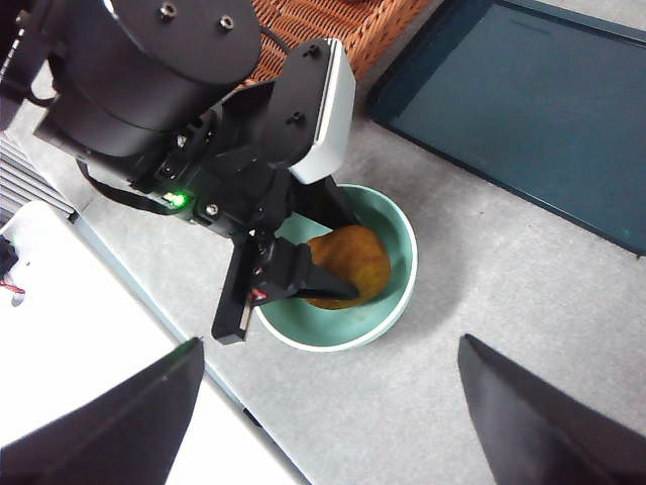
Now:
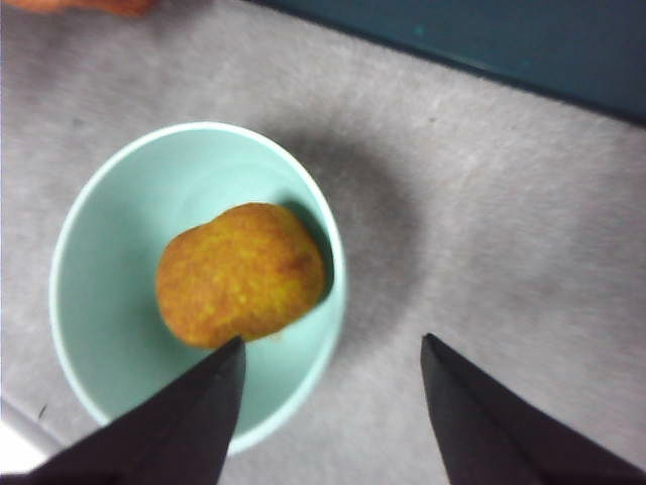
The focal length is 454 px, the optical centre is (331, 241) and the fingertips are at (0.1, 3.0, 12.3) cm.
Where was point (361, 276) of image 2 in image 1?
[420, 293]
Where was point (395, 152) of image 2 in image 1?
[455, 226]
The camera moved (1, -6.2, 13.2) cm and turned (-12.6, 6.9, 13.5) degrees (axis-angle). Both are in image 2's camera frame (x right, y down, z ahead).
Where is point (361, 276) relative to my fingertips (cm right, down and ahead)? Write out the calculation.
Match in image 1: (420, 293)
Lens distortion: small
With the camera's turn undone = (420, 293) rotated by (12.6, -6.9, -13.5) degrees = (363, 178)
Shift in y = 178 − 276 = -98 px
Pixels from centre = 178 − 241 = -63 px
Depth = (focal length × move down − pixels from centre × move ahead) / shift = (454 × (-6.2) − (-63) × 13.2) / (-98) = (-2814.8 − (-831.6)) / (-98) = -1983.2 / (-98) = 20.2 cm
Right of the camera = (x − centre x) × depth / focal length = (361 − 331) × 20.2 / 454 = 1.3 cm
Down from the camera = (y − centre y) × depth / focal length = (276 − 241) × 20.2 / 454 = 1.6 cm
Offset = (right, down, depth) − fingertips = (1.3, 1.6, 20.2) − (0.1, 3.0, 12.3) = (1.2, -1.4, 7.9) cm
Is that point where the fingertips would close? no
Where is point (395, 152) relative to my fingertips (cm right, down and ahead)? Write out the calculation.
Match in image 1: (455, 226)
Lens distortion: small
With the camera's turn undone = (455, 226) rotated by (12.6, -6.9, -13.5) degrees = (383, 103)
Shift in y = 103 − 152 = -49 px
Pixels from centre = 103 − 241 = -138 px
Depth = (focal length × move down − pixels from centre × move ahead) / shift = (454 × (-6.2) − (-138) × 13.2) / (-49) = (-2814.8 − (-1821.6)) / (-49) = -993.2 / (-49) = 20.3 cm
Right of the camera = (x − centre x) × depth / focal length = (395 − 331) × 20.3 / 454 = 2.9 cm
Down from the camera = (y − centre y) × depth / focal length = (152 − 241) × 20.3 / 454 = -4.0 cm
Offset = (right, down, depth) − fingertips = (2.9, -4.0, 20.3) − (0.1, 3.0, 12.3) = (2.8, -7.0, 8.0) cm
Is that point where the fingertips would close? no
